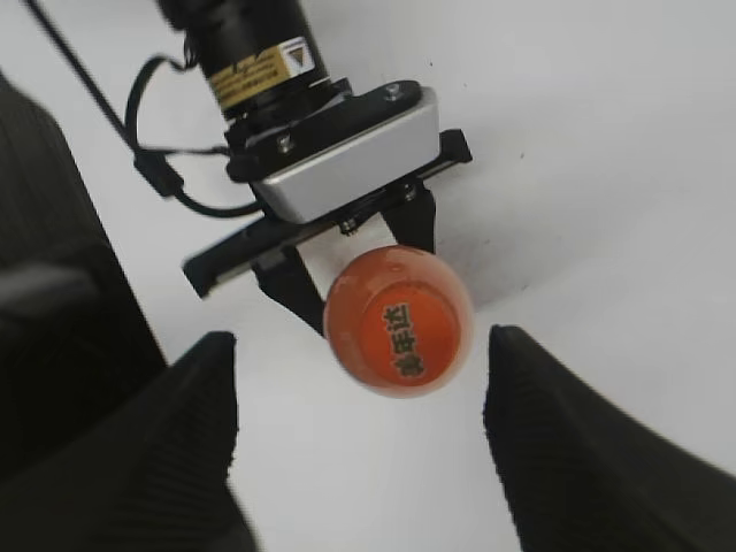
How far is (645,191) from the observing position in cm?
42.2

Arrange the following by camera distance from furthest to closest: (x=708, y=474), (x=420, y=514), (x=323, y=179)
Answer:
(x=420, y=514) → (x=323, y=179) → (x=708, y=474)

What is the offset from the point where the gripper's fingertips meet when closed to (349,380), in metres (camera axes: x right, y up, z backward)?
(-0.014, -0.064, -0.282)

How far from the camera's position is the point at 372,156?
208 millimetres

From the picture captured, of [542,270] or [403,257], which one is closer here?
[403,257]

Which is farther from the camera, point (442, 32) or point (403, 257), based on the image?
point (442, 32)

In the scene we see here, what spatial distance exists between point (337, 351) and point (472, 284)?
0.740 ft

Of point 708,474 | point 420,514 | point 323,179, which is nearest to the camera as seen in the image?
point 708,474

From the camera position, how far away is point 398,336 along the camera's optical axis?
16.5 cm

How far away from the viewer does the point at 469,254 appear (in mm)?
414

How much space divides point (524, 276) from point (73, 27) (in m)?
0.37

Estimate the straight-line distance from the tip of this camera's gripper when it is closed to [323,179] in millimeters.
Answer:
101

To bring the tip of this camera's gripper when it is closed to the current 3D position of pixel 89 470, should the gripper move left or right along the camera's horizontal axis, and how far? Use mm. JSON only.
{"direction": "left", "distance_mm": 34}

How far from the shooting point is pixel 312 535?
0.40m

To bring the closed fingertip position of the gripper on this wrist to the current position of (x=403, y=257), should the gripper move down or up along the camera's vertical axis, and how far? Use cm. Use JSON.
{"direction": "up", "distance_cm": 2.5}

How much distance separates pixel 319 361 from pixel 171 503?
0.32 meters

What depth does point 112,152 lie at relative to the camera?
0.40 metres

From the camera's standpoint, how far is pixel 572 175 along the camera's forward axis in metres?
0.42

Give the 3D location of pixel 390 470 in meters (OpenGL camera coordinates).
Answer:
(0.014, -0.152, -0.399)

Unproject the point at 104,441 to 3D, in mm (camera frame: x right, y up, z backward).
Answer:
(-37, -26, -79)

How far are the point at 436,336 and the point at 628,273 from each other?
30.3 cm

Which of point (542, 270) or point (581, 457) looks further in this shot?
point (542, 270)

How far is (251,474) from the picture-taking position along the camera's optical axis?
397mm

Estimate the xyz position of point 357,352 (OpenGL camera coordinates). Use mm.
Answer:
(-4, -32, -182)

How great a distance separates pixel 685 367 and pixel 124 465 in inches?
16.84

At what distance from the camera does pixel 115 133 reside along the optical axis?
40.3 centimetres

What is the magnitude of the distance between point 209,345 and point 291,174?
104 mm
